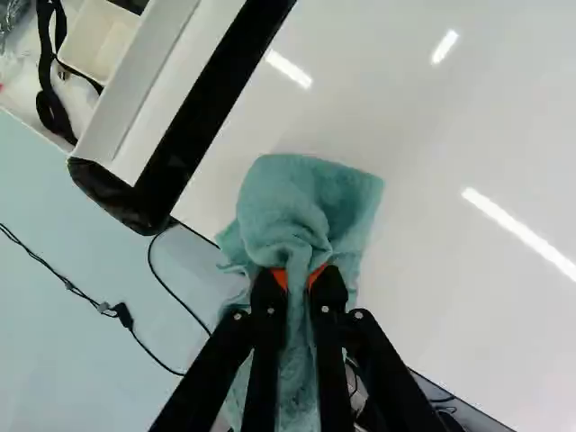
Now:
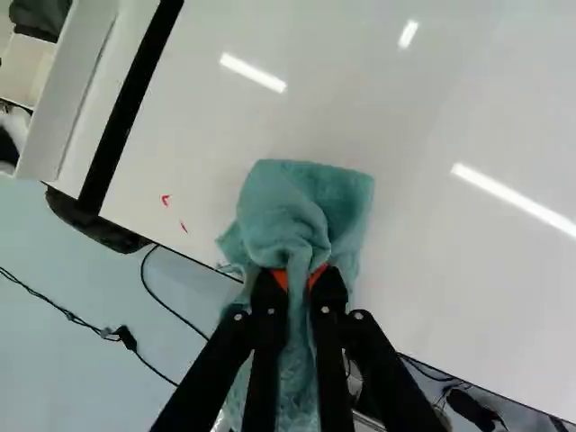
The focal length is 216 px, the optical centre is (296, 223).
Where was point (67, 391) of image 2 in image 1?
[56, 360]
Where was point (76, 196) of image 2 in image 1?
[130, 182]
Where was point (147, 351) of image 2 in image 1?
[143, 331]
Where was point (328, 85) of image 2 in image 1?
[438, 116]
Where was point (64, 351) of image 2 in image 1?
[58, 320]
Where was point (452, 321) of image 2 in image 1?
[516, 371]
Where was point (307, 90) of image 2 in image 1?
[415, 117]
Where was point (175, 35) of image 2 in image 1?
[281, 34]
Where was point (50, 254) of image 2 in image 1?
[57, 220]
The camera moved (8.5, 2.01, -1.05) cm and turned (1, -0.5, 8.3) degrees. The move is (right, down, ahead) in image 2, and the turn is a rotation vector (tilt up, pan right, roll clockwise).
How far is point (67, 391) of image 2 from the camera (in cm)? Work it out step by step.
Same point in image 1: (56, 360)
Lens distortion: too large to triangulate
Depth ≈ 113.4 cm
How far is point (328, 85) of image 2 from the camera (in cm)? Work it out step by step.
Same point in image 1: (438, 116)
Lens distortion: small
Without the rotation = (438, 116) rotated by (-1, 0.5, -8.3) degrees = (423, 101)
Disparity in x = 423 − 328 = 95 px
Pixels from centre = 423 − 296 = 127 px
Depth = (focal length × move right − pixels from centre × move ahead) / disparity = (216 × 8.5 − 127 × (-1.05)) / 95 = (1836 − (-133.35)) / 95 = 1969.35 / 95 = 20.7 cm
